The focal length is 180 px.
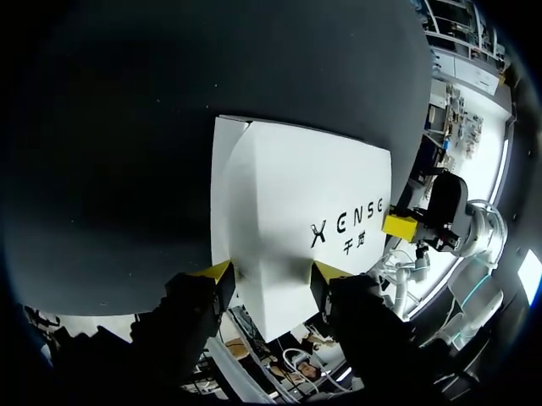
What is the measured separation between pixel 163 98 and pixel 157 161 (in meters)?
0.038

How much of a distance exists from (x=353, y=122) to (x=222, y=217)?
0.577ft

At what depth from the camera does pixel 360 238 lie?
6.76 inches

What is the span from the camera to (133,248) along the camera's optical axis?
0.103 metres

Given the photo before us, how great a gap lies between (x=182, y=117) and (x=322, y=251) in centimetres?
13.4

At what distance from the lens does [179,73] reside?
0.073 meters

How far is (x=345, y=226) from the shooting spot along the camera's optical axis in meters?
0.147

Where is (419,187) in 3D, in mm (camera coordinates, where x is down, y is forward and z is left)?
(-95, 1114, -1217)

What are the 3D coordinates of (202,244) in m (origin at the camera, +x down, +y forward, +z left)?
(0.040, 0.142, 0.060)

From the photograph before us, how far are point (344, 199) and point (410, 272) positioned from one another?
139.6cm

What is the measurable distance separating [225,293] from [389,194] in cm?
24.1

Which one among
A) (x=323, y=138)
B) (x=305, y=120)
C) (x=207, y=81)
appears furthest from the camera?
(x=305, y=120)

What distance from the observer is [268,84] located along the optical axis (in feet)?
0.351

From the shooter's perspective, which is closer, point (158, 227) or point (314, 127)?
point (158, 227)

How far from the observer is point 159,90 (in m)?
0.072

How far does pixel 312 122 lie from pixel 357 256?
5.90 inches

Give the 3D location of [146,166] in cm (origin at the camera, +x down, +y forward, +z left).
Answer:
(-2.0, 8.9, 7.7)

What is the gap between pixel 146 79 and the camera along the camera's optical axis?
6.3 cm

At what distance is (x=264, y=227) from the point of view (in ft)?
0.309

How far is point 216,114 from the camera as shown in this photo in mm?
100

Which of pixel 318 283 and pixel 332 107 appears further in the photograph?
pixel 332 107

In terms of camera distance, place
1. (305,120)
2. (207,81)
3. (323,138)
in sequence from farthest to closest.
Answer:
(305,120) → (323,138) → (207,81)
